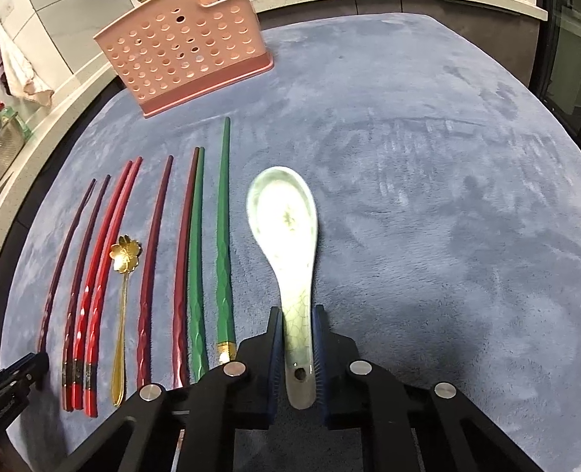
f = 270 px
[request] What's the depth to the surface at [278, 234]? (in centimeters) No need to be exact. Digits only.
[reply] 15
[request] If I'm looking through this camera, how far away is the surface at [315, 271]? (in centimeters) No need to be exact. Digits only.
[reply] 14
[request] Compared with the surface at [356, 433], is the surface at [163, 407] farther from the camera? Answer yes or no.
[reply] no
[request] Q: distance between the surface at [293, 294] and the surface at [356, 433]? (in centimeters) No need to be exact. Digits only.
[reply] 7
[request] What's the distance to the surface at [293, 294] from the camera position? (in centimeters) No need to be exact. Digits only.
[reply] 13
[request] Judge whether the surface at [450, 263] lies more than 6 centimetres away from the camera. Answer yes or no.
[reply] yes
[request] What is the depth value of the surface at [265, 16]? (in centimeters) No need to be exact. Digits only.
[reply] 51
